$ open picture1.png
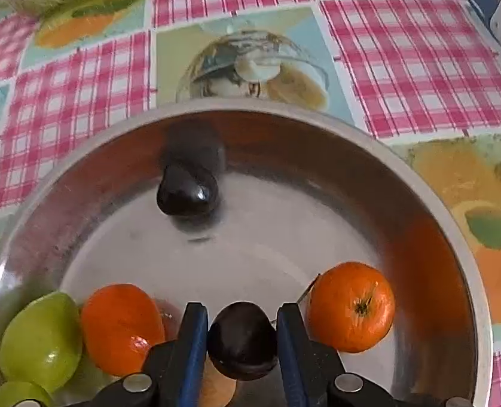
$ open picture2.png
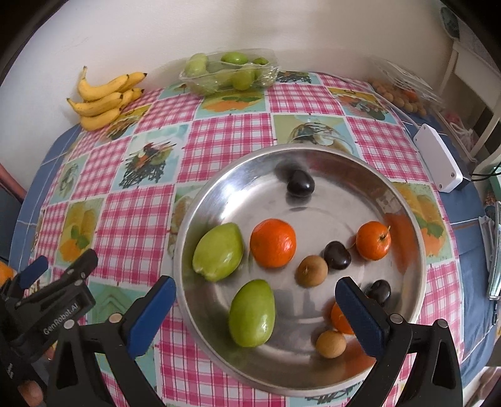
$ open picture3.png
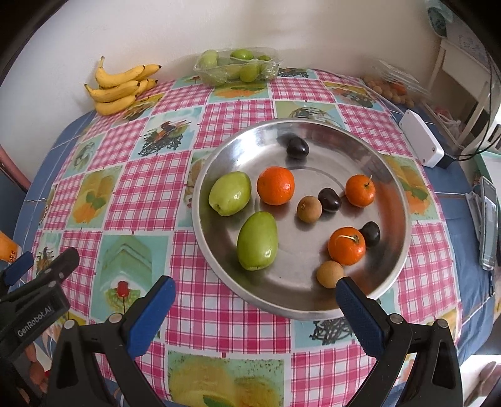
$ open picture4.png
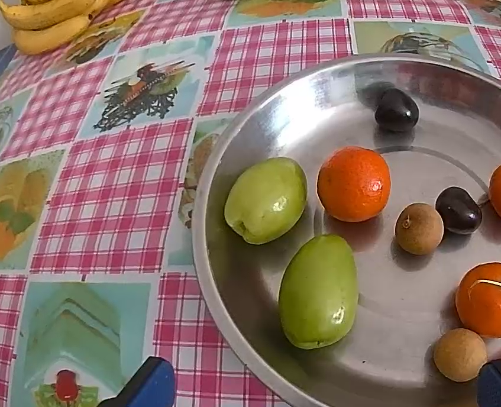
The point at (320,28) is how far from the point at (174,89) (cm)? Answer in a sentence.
The real-world distance between the point at (174,89) and the point at (320,28) is approximately 14.0 centimeters.

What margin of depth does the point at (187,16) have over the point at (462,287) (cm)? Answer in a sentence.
Depth-wise, the point at (187,16) exceeds the point at (462,287) by 23.0 centimeters.

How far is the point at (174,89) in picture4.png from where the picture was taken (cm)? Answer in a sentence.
The camera sees the point at (174,89) in picture4.png at a depth of 30.0 centimeters.

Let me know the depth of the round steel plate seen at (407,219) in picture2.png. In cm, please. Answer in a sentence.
The estimated depth of the round steel plate seen at (407,219) in picture2.png from the camera is 14.8 centimeters.

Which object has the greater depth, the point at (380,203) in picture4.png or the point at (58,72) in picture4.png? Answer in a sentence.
As for the point at (380,203) in picture4.png and the point at (58,72) in picture4.png, the farther away is the point at (58,72) in picture4.png.

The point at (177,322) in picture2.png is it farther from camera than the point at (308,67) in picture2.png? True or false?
False.

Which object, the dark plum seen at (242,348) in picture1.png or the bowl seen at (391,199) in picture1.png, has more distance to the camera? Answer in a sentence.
Given the dark plum seen at (242,348) in picture1.png and the bowl seen at (391,199) in picture1.png, the farther one from the lens is the bowl.

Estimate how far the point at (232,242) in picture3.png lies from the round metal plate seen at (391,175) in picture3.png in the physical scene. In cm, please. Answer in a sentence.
As the crow flies, the round metal plate seen at (391,175) in picture3.png to the point at (232,242) in picture3.png is 19.8 centimeters.

